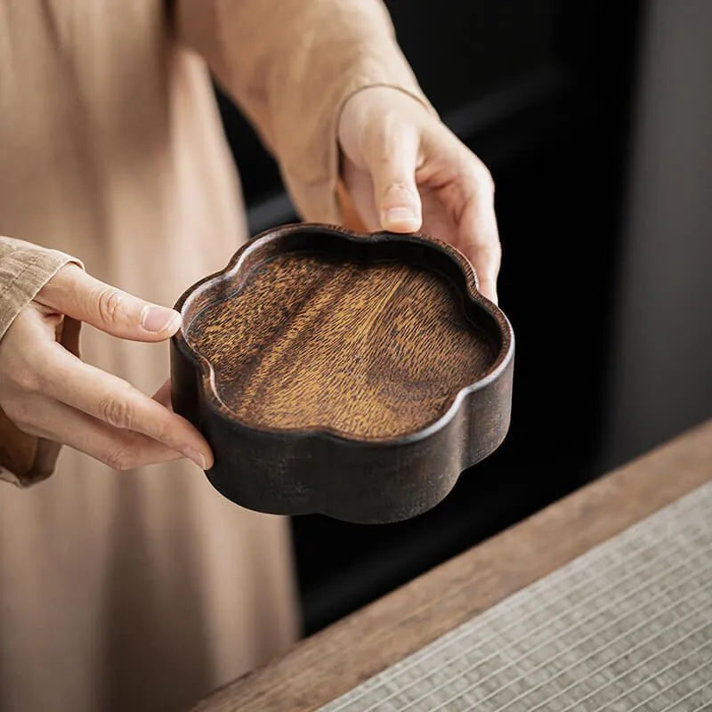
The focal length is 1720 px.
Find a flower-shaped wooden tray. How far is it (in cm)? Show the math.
Location: (342, 371)
Edge pixels: (171, 363), (510, 382)
Size in the image = √((510 - 171)² + (382 - 363)²) = 340 px
Actual size ≈ 15.3 cm
Distance = focal length · actual size / size in the image = 1720 · 15.3 / 340 = 77.4 cm
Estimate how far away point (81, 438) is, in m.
0.811
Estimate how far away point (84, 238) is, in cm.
104.0
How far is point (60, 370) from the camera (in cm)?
78.1
